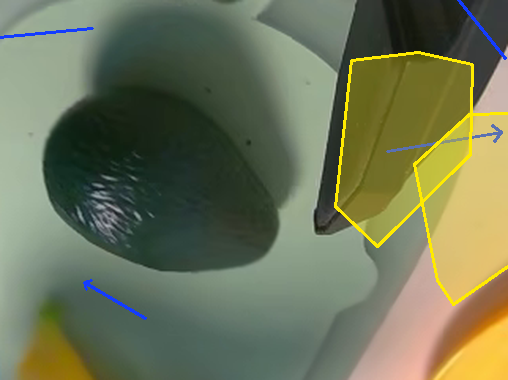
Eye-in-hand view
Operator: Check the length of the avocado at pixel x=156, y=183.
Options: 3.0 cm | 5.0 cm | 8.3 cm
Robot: 8.3 cm
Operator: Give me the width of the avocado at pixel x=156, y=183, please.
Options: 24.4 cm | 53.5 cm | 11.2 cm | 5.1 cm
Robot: 5.1 cm
